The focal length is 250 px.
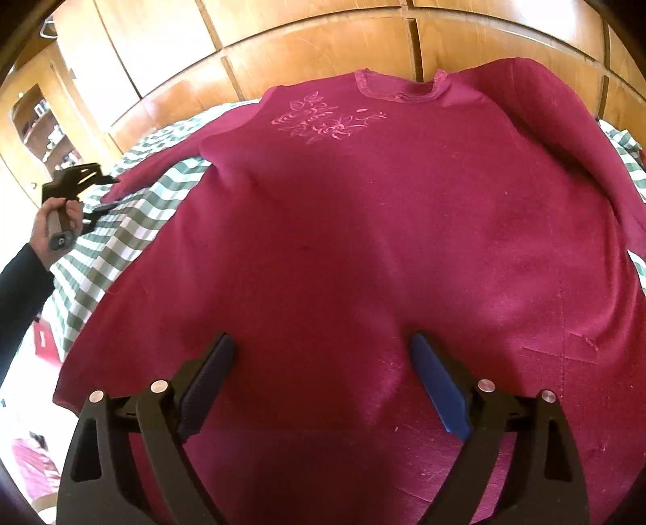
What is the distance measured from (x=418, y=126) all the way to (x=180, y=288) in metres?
0.219

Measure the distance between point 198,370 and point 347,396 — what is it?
0.060 meters

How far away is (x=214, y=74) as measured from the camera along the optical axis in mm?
409

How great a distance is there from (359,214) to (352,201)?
0.47 inches

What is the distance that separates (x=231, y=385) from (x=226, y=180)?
0.160 meters

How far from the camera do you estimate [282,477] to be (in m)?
0.076

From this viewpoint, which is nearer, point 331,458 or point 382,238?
point 331,458

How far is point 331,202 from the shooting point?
15.0cm

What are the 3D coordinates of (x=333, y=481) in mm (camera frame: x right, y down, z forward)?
(4, 86, 73)

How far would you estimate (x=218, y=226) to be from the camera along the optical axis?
0.159 m

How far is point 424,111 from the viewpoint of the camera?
0.185m

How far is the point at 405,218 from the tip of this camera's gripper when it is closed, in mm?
80

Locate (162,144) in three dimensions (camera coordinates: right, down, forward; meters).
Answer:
(-0.349, -0.272, 0.408)

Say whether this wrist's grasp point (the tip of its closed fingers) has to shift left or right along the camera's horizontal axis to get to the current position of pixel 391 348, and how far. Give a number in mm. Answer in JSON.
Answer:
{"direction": "right", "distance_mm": 28}

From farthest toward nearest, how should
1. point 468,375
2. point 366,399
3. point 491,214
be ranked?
point 491,214
point 366,399
point 468,375

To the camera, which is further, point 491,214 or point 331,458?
point 491,214

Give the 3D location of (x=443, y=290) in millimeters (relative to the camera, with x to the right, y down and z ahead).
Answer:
(58, 10, 108)

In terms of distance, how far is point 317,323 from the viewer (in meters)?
0.113

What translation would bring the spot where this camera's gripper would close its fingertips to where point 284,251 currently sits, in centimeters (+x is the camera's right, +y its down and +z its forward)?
(-2.3, -4.7, 0.8)

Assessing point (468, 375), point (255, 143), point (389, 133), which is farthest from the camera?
point (255, 143)

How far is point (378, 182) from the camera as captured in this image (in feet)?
0.490

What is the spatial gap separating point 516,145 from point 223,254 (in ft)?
0.799

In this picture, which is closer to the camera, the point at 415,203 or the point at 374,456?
the point at 374,456

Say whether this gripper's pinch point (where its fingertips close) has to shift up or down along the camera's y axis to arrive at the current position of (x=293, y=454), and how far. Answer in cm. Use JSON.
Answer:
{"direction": "down", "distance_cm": 4.0}

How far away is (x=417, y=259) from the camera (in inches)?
4.68

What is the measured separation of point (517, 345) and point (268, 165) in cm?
20.4

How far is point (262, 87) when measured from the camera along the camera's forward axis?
1.405 feet
